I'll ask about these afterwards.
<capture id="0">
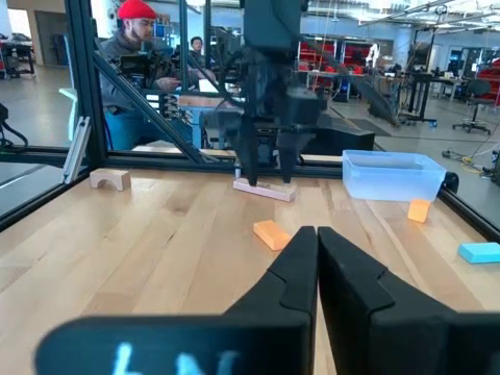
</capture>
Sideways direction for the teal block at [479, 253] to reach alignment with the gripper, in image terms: left.
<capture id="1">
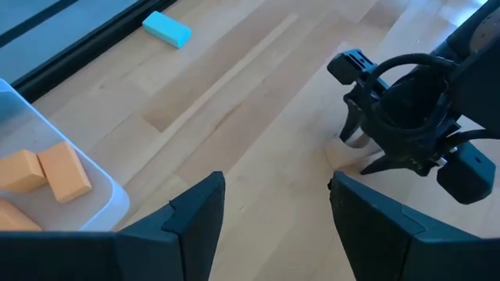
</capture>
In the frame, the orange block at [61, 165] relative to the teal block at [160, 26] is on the left.
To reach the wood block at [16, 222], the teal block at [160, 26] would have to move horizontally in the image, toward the left.
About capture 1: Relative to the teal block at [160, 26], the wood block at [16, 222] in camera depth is closer.
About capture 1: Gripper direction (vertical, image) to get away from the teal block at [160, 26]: down.
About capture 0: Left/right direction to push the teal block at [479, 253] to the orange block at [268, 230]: left.
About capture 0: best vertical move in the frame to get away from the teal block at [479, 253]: up
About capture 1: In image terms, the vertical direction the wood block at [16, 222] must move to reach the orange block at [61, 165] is up.
